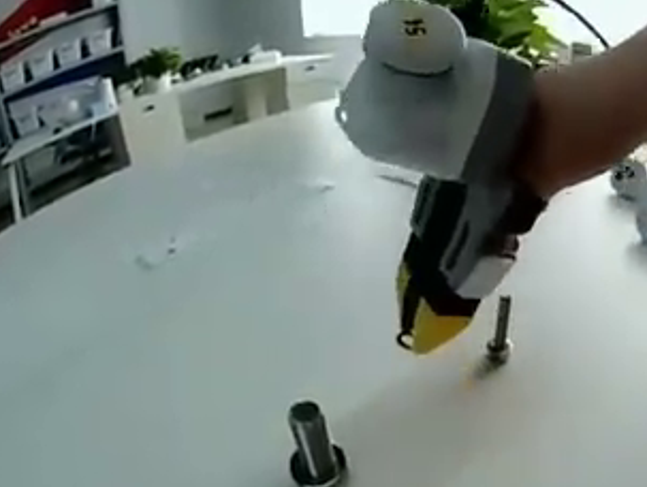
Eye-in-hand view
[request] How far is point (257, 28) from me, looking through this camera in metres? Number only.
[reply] 5.072
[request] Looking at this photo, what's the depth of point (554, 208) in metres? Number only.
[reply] 0.568
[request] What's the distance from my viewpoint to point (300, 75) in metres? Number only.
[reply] 3.172
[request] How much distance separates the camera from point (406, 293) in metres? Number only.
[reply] 0.287
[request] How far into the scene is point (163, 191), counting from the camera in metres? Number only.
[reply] 0.821
